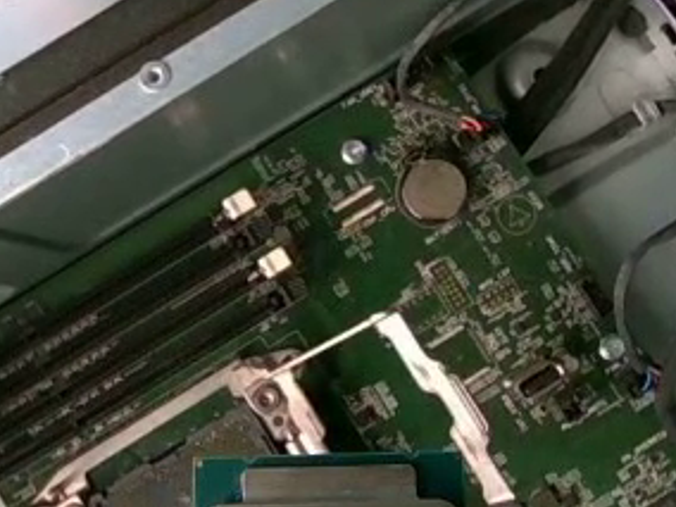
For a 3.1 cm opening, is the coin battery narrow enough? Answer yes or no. Yes.
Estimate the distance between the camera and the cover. The cover sits about 29.3 cm away.
